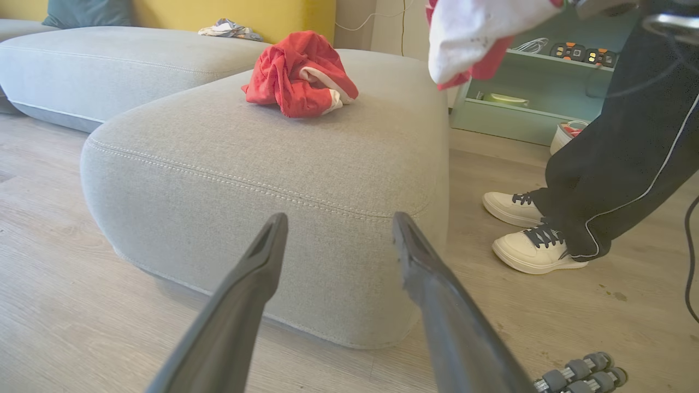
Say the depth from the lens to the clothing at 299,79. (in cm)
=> Close to 37.9 cm.
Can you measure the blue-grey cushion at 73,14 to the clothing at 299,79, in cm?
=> Roughly 155.5 cm.
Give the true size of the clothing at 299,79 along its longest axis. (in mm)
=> Somewhere around 152 mm.
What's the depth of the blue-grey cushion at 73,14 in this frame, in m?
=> About 1.140 m.
